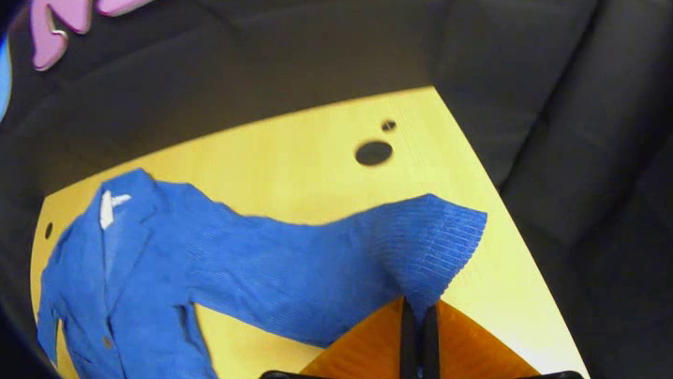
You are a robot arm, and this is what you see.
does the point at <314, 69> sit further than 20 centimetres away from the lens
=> Yes.
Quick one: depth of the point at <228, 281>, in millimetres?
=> About 305 millimetres.
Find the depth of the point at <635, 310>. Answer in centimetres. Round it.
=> Around 35 centimetres.
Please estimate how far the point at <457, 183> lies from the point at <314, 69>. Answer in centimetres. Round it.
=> My estimate is 29 centimetres.
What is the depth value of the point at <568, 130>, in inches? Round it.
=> Somewhere near 18 inches.
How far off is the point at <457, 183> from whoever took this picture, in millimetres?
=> That's 361 millimetres.
